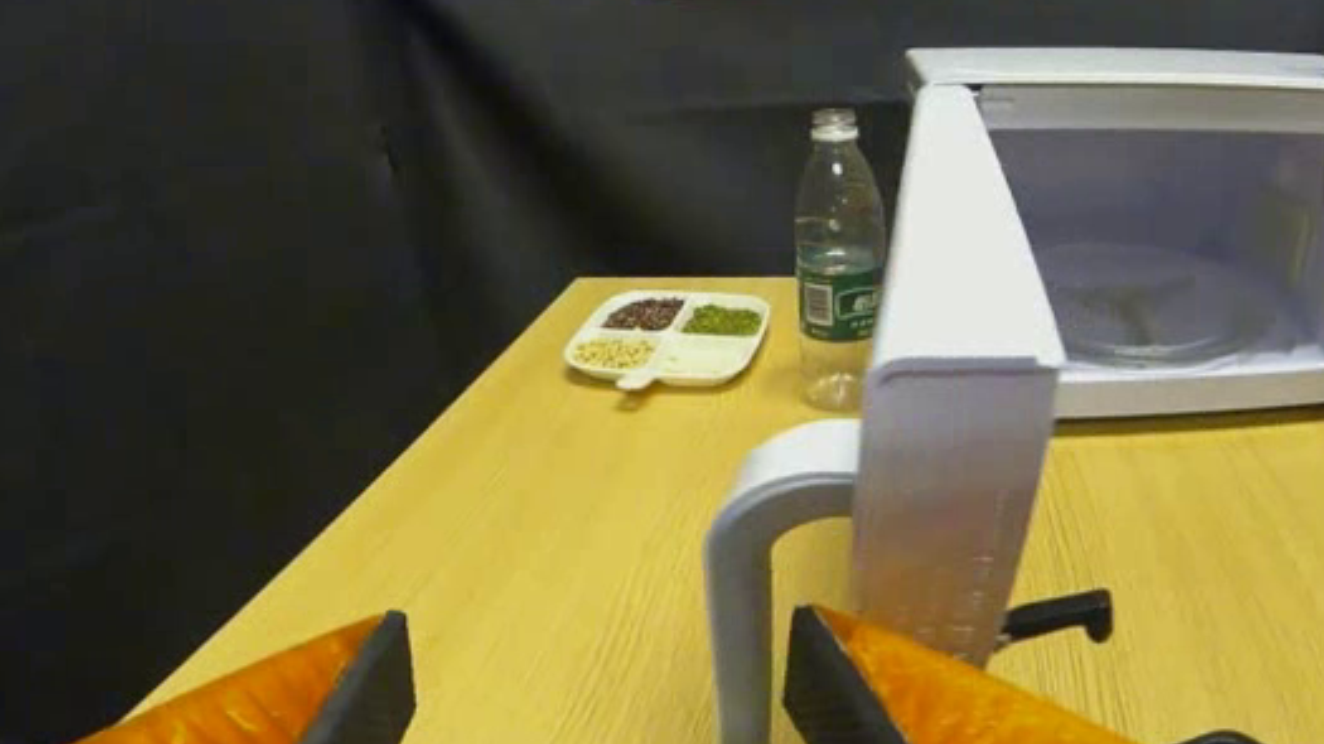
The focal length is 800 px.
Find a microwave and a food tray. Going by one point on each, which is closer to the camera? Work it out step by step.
Microwave: at (1242, 200), depth ≈ 47.2 cm
Food tray: at (636, 351), depth ≈ 61.3 cm
Depths: 47.2 < 61.3
Closer to the camera: microwave
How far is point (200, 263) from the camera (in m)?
0.716
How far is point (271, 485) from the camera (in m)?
0.789
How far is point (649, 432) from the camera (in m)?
0.515
